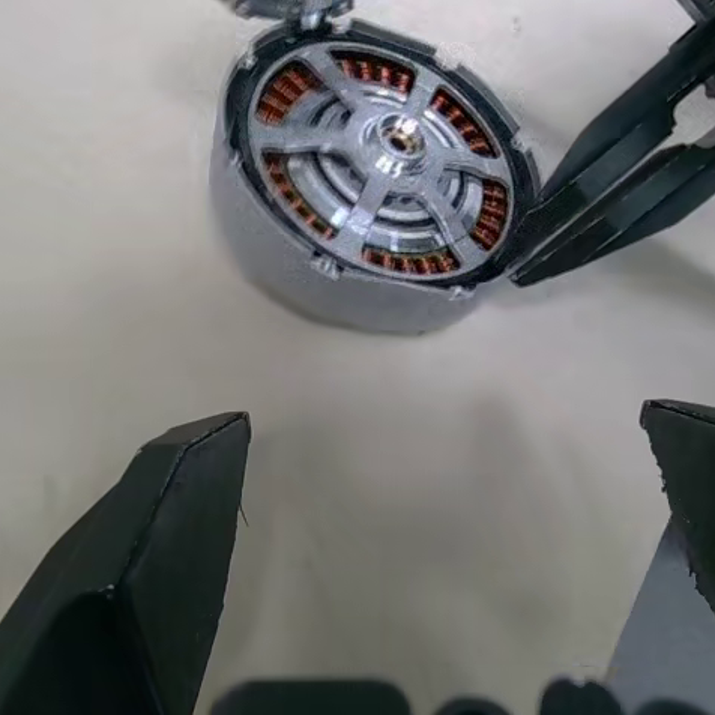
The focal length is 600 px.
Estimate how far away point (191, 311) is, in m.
0.135
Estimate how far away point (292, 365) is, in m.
0.139
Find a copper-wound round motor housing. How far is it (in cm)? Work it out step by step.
Location: (374, 177)
Edge pixels: (219, 120), (511, 240)
Size in the image = √((511 - 219)² + (240 - 120)²) = 316 px
Physical size ≈ 7.6 cm
Distance from the camera = focal length · physical size / size in the image = 600 · 7.6 / 316 = 14.4 cm
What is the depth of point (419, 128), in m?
0.155
